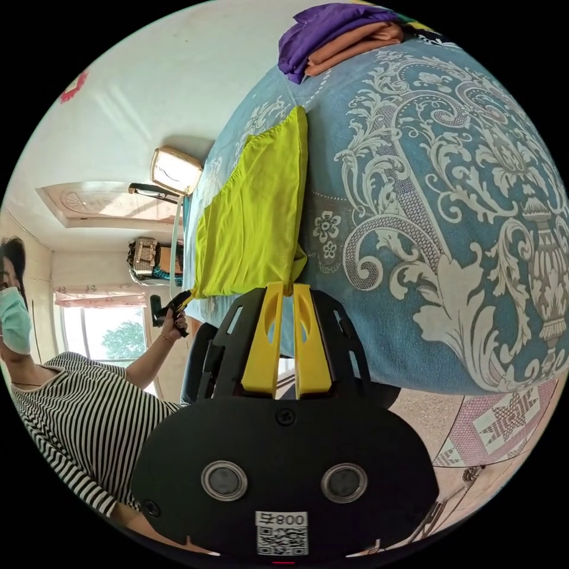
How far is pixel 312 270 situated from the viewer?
22.8 cm

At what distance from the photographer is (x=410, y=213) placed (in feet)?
0.425

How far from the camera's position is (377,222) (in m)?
0.159

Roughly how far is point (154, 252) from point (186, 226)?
1.714 m

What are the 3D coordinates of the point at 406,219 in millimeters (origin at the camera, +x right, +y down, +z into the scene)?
(122, -70, 133)

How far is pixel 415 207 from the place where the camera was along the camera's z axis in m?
0.125

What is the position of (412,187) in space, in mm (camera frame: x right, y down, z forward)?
(132, -106, 124)

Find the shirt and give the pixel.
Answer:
[255, 219]

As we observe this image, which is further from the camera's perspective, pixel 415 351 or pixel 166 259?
pixel 166 259

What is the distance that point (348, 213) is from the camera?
188 mm

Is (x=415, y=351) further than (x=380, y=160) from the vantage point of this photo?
No

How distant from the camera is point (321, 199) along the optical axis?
0.219m

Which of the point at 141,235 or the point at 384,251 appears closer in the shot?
the point at 384,251

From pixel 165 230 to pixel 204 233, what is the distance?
2.358m

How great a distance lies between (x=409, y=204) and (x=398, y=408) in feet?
3.131

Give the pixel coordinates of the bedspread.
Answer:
(450, 237)

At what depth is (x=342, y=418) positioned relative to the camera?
0.044 m

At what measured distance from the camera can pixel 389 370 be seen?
14.1cm

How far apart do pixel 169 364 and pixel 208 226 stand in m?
4.065
